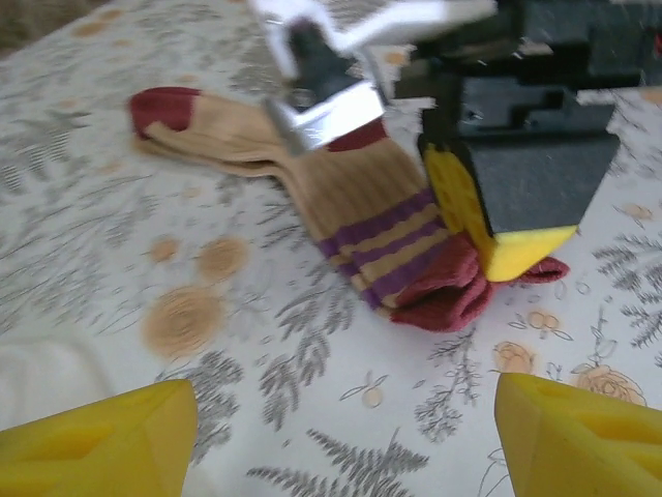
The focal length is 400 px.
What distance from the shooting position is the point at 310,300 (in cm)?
21.0

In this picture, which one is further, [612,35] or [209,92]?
[209,92]

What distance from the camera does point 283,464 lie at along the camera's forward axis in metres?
0.162

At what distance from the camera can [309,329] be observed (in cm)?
19.9

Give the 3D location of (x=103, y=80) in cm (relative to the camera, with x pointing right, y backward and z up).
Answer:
(-22.1, -38.2, 16.2)

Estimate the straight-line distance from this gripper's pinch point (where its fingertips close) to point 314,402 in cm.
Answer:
9.0

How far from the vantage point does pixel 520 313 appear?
0.195 metres

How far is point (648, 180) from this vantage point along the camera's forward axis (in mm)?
243

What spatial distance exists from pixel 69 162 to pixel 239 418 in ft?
0.815

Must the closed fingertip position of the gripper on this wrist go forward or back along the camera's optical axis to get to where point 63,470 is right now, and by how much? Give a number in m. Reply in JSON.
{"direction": "back", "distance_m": 0.035}

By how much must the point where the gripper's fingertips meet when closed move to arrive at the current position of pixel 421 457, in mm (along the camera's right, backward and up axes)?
(33, -66, -48)

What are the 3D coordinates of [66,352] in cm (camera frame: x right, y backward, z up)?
(-12.9, -19.2, -5.0)

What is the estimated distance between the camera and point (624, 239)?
0.217 m

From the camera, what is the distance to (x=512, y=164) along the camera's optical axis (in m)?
0.139

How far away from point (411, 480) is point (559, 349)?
0.293 feet

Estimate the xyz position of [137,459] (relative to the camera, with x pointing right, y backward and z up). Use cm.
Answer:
(-3.5, -7.0, -3.7)

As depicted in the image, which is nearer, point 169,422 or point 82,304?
point 169,422

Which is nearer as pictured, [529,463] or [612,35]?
[529,463]

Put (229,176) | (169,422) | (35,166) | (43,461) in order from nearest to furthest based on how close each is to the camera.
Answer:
(43,461) → (169,422) → (229,176) → (35,166)

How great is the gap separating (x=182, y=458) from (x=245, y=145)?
0.225 m

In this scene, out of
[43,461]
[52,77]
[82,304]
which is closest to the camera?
[43,461]

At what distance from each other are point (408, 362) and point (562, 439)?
0.121 m

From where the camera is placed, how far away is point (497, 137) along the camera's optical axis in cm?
14.1

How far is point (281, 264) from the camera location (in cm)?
22.6

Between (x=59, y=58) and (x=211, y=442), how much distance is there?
447mm

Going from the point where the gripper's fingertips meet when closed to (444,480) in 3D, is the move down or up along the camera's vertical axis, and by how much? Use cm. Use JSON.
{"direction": "down", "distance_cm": 5.5}

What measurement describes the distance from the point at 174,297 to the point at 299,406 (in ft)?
0.305
